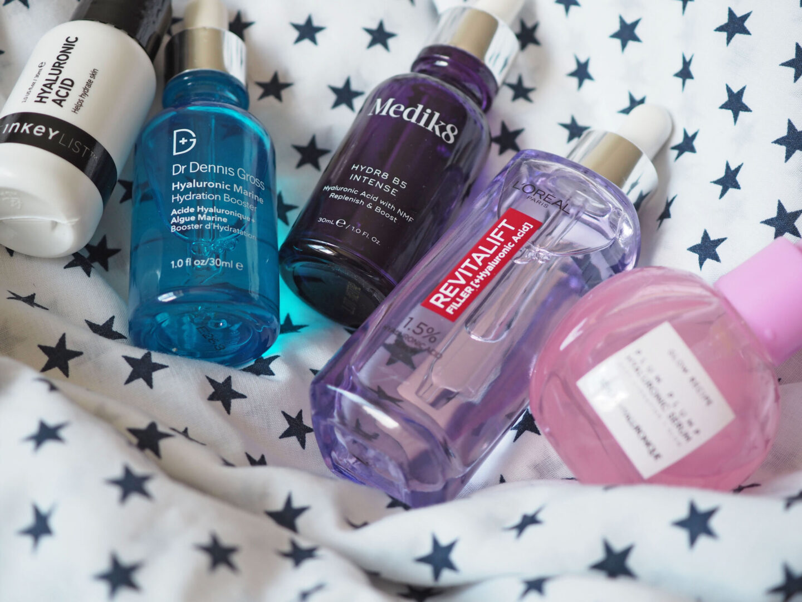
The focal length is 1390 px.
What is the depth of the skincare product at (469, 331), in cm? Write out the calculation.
Endpoints: (657, 105), (356, 482)
Real span: about 10.9 cm
Apparent span = sqrt((657 - 356)^2 + (482 - 105)^2) = 482 px
Distance = focal length * real span / apparent span = 1390 * 10.9 / 482 = 31.4 cm
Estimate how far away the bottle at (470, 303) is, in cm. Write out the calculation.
Endpoints: (651, 104), (351, 480)
Real span: about 10.8 cm
Apparent span = sqrt((651 - 351)^2 + (480 - 104)^2) = 481 px
Distance = focal length * real span / apparent span = 1390 * 10.8 / 481 = 31.2 cm
